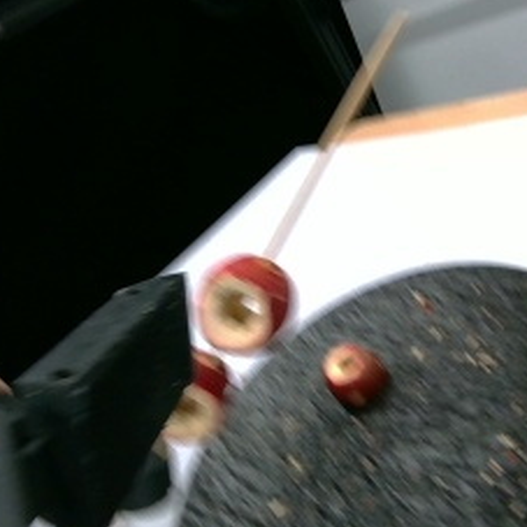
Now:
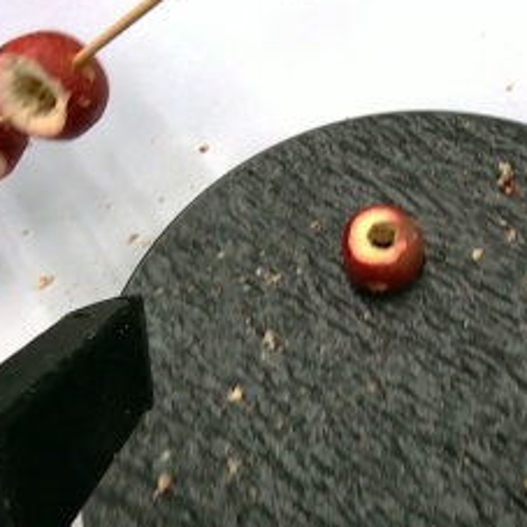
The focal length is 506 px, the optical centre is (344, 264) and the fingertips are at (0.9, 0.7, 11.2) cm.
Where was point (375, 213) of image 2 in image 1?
[341, 354]
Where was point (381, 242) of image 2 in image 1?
[348, 368]
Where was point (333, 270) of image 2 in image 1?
[331, 404]
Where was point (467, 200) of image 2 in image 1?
[405, 327]
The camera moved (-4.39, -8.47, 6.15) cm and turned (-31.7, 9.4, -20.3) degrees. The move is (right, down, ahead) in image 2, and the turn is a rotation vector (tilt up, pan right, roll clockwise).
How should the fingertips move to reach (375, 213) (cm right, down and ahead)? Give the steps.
Match in image 1: (341, 354)
Lens distortion: small
Without the rotation = (341, 354) rotated by (31.7, -9.4, 20.3) degrees = (273, 45)
Parallax in y = 45 - 213 = -168 px
Pixels from centre = 45 - 264 = -219 px
Depth = (focal length * move down - pixels from centre * move ahead) / parallax = (506 * (-8.47) - (-219) * 6.15) / (-168) = (-4285.82 - (-1346.85)) / (-168) = -2938.97 / (-168) = 17.5 cm
Right of the camera = (x - centre x) * depth / focal length = (375 - 344) * 17.5 / 506 = 1.1 cm
Down from the camera = (y - centre y) * depth / focal length = (213 - 264) * 17.5 / 506 = -1.8 cm
Offset = (right, down, depth) - fingertips = (1.1, -1.8, 17.5) - (0.9, 0.7, 11.2) = (0.2, -2.5, 6.3) cm
Is that point where the fingertips would close? no
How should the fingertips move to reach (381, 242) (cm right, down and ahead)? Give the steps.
Match in image 1: (348, 368)
Lens distortion: small
Without the rotation = (348, 368) rotated by (31.7, -9.4, 20.3) degrees = (276, 62)
Parallax in y = 62 - 242 = -180 px
Pixels from centre = 62 - 264 = -202 px
Depth = (focal length * move down - pixels from centre * move ahead) / parallax = (506 * (-8.47) - (-202) * 6.15) / (-180) = (-4285.82 - (-1242.3)) / (-180) = -3043.52 / (-180) = 16.9 cm
Right of the camera = (x - centre x) * depth / focal length = (381 - 344) * 16.9 / 506 = 1.2 cm
Down from the camera = (y - centre y) * depth / focal length = (242 - 264) * 16.9 / 506 = -0.7 cm
Offset = (right, down, depth) - fingertips = (1.2, -0.7, 16.9) - (0.9, 0.7, 11.2) = (0.3, -1.4, 5.7) cm
Is that point where the fingertips would close? no
